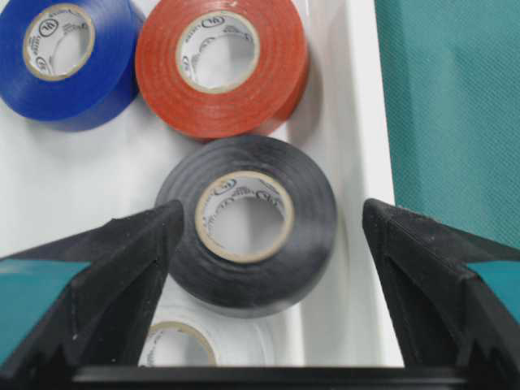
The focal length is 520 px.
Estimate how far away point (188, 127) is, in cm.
21.5
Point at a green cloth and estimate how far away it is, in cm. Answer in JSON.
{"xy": [450, 52], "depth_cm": 21.8}
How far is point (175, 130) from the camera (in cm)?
21.9
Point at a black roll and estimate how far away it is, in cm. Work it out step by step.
Position in the image: (261, 284)
Endpoints: (233, 138), (268, 315)
Span in the image = sqrt((268 - 233)^2 + (315 - 138)^2) = 180 px
Physical span: about 7.0 cm
Depth = focal length * physical span / span in the image = 520 * 7.0 / 180 = 20.2 cm
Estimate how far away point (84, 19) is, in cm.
23.3
